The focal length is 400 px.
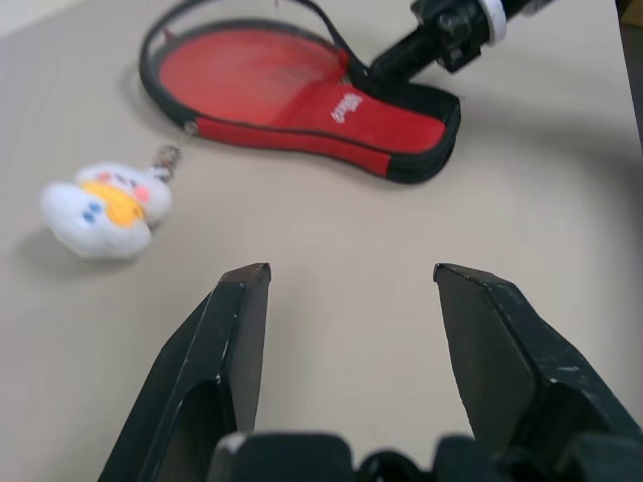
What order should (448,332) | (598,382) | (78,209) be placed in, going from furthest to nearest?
(78,209) → (448,332) → (598,382)

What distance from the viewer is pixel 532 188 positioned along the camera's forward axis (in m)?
0.291

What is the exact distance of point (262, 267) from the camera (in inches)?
3.92

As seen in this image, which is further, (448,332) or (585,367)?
(448,332)

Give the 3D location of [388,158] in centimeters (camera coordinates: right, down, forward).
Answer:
(4.5, -5.9, 26.8)

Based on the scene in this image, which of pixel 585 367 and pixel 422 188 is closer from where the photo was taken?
pixel 585 367

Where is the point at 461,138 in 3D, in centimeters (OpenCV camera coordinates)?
(11.5, -8.9, 32.4)

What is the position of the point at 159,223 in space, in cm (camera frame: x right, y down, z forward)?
(-10.0, -1.4, 24.3)

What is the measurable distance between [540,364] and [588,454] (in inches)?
0.52

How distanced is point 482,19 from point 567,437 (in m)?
0.294

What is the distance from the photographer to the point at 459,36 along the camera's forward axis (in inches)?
10.97

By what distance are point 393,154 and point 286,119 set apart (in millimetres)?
85

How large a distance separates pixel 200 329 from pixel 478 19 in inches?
11.73

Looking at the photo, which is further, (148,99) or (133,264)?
(148,99)

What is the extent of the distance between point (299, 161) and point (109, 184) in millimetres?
138

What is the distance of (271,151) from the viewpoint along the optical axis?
0.983ft

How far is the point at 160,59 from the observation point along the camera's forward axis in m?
0.339

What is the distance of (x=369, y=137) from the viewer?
0.906 ft

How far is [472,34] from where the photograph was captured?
281 mm

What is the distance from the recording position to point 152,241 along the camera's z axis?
23.3 cm

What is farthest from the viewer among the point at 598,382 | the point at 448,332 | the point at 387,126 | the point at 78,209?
the point at 387,126

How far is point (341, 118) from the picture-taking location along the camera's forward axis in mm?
286

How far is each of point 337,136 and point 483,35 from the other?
0.432ft
